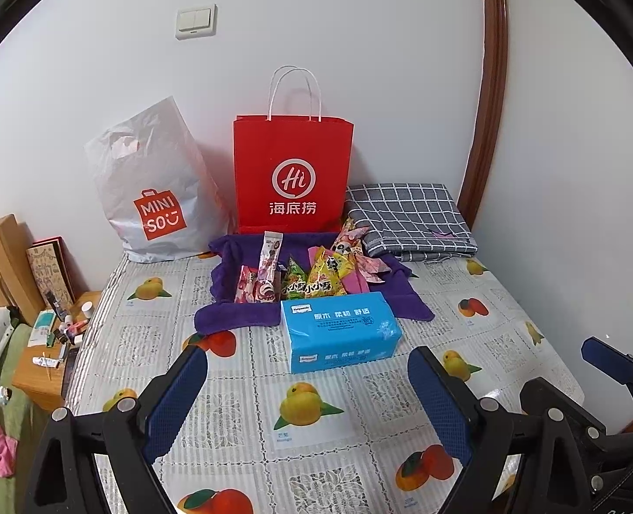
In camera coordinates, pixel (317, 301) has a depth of thirty-seven centimetres.
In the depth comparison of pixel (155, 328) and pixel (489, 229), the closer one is pixel (155, 328).
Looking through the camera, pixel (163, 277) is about forty-six centimetres away.
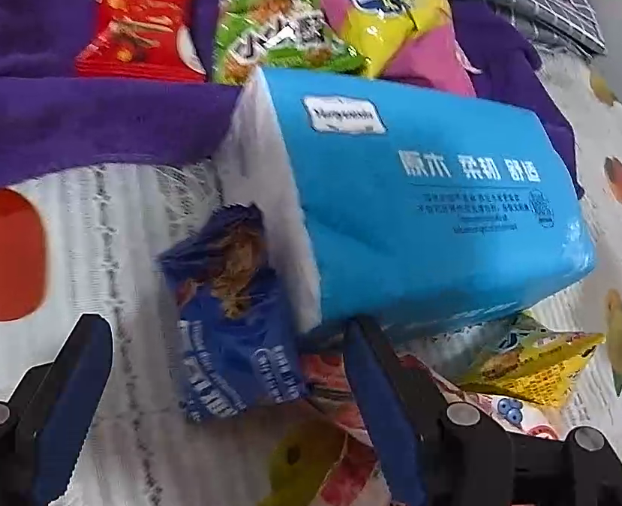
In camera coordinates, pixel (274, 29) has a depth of nineteen centimetres.
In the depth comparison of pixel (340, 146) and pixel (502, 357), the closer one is pixel (340, 146).
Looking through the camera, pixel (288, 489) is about fifteen centimetres away.
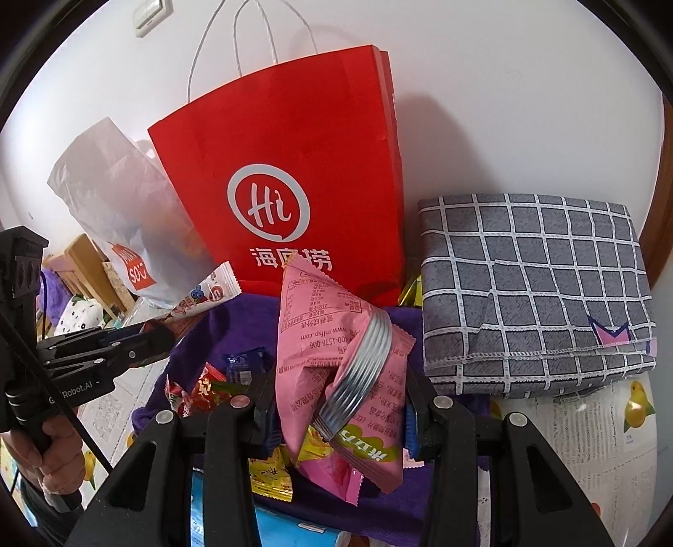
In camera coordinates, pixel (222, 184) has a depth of twenty-one centimetres.
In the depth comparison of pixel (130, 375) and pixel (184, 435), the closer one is pixel (184, 435).
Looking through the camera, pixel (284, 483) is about fifteen centimetres away.
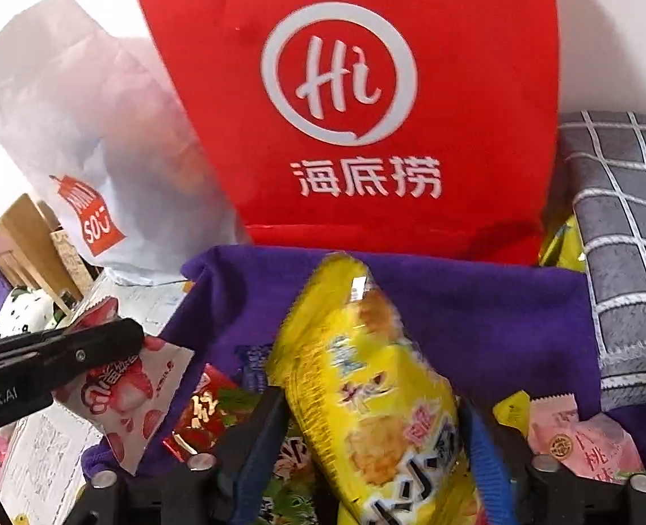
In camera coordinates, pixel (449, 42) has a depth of thirteen centimetres.
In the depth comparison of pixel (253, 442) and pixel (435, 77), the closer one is pixel (253, 442).
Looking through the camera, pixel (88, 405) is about twelve centimetres away.
